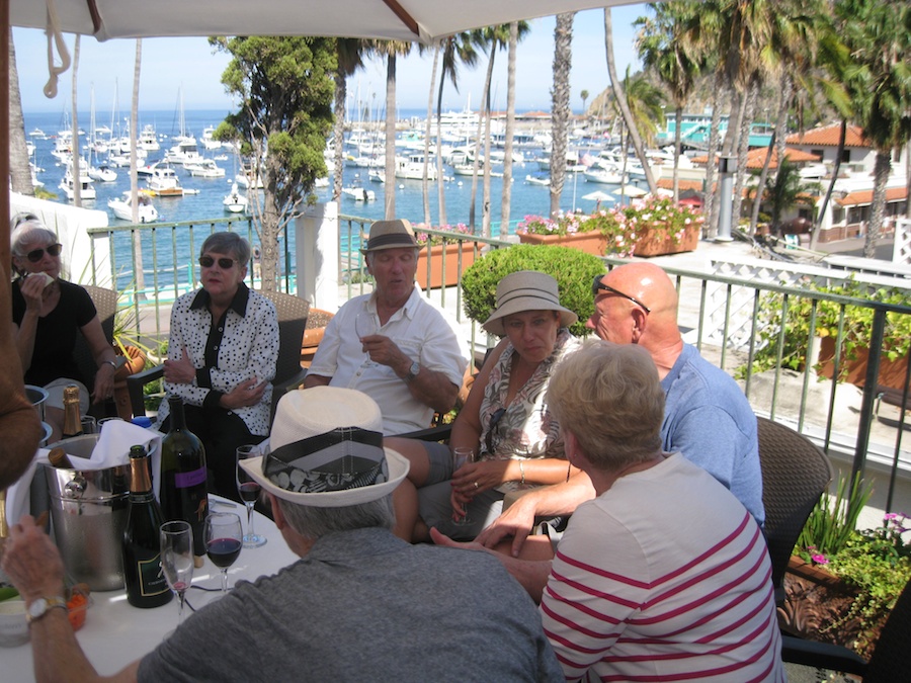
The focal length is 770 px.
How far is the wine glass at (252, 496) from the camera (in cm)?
198.7
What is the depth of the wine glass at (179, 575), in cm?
158.3
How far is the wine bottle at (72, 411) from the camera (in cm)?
206.2
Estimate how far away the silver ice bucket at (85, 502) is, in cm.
168.3
